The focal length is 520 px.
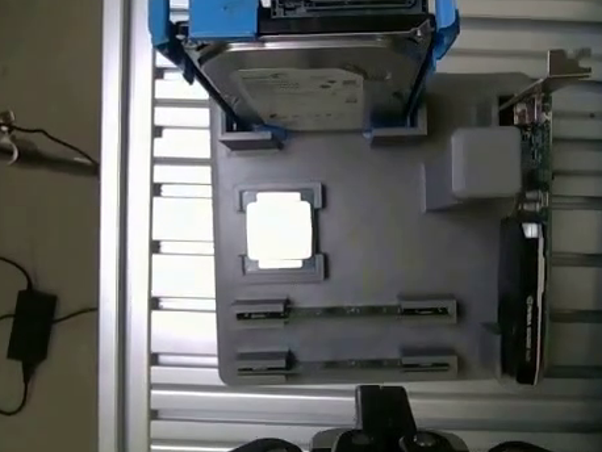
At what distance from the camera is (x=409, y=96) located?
27.4cm

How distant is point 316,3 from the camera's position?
0.203m

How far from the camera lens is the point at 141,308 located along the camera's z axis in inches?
14.58

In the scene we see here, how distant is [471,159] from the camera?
0.676 feet

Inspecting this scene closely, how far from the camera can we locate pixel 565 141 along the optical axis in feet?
1.131

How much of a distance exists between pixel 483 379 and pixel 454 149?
19.8cm

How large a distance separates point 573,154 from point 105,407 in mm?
373

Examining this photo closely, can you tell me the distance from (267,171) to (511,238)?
0.163 metres

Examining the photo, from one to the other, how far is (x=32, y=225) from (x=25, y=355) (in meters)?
0.314

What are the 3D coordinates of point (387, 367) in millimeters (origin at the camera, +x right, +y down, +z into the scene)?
(59, 96, 344)

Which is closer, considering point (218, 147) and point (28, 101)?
point (218, 147)

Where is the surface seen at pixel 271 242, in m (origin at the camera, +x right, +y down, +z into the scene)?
(-0.019, 0.011, 0.338)

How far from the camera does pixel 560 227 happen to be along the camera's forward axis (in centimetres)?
34.4

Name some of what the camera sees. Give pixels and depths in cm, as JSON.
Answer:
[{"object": "upright expansion card", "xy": [526, 262], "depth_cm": 26.6}, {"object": "white block", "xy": [486, 162], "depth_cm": 20.5}, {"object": "grey holder", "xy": [355, 248], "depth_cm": 34.6}, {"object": "hard drive", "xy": [302, 63], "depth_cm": 22.3}, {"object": "square processor", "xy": [280, 224], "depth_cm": 33.8}, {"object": "floor", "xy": [1, 329], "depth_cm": 129.5}]

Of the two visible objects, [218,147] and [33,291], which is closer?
[218,147]

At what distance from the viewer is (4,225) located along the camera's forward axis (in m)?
1.293

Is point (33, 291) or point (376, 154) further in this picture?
point (33, 291)

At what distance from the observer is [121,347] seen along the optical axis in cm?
37.3
